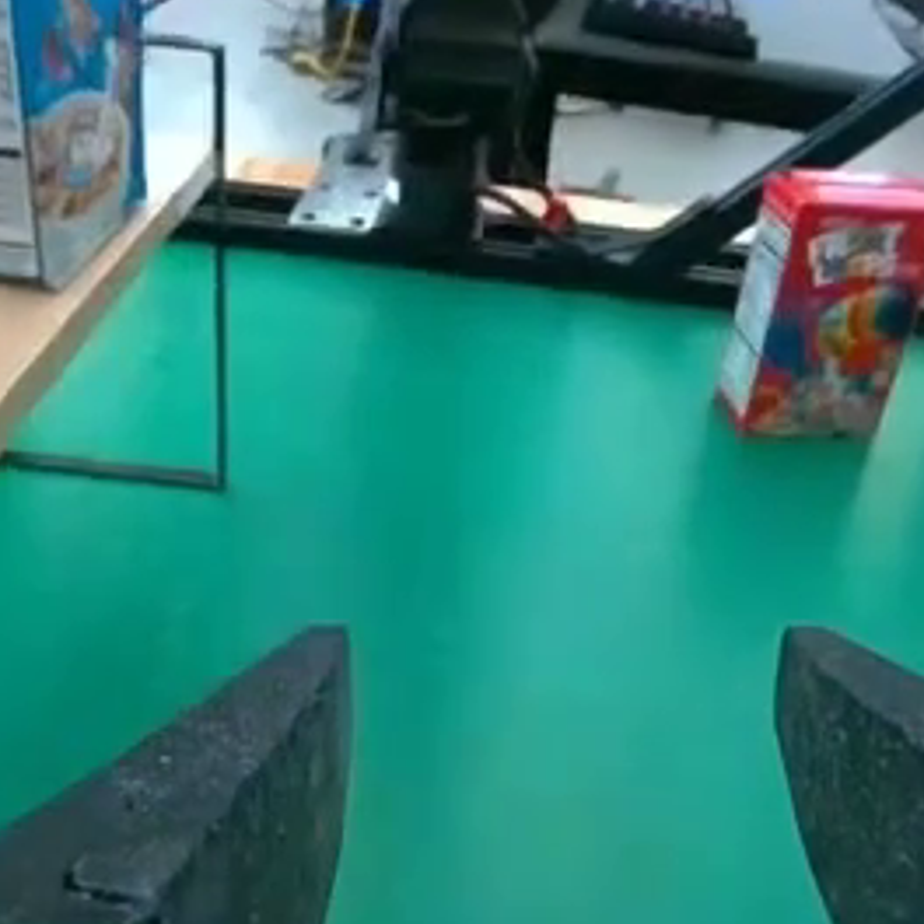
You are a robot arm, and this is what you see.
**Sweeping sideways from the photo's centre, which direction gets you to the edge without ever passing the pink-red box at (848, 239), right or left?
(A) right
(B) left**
(B) left

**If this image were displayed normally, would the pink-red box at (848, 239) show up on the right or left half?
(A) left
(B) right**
(B) right

